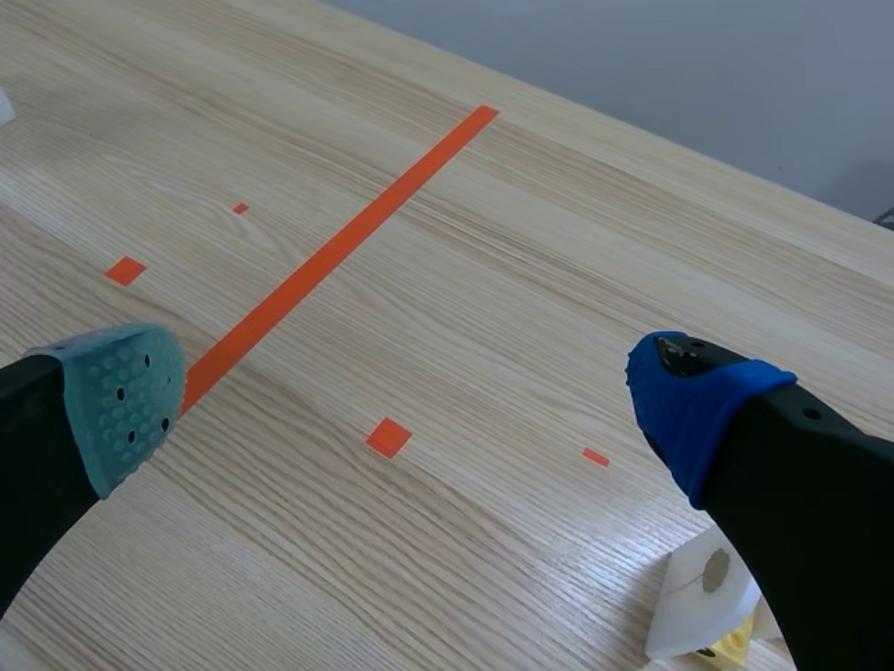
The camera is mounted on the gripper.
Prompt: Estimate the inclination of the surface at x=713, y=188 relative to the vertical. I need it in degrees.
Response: Roughly 90°.

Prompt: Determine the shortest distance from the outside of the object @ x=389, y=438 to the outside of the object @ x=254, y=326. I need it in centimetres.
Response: Roughly 10 cm.

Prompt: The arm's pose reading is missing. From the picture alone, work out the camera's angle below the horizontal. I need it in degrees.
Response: Roughly 55°.

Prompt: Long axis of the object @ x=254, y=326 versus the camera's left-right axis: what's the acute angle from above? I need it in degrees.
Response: Roughly 58°.

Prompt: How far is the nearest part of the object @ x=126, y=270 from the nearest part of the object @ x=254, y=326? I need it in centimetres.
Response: Roughly 8 cm.

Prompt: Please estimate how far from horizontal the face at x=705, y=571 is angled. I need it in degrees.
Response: Roughly 88°.

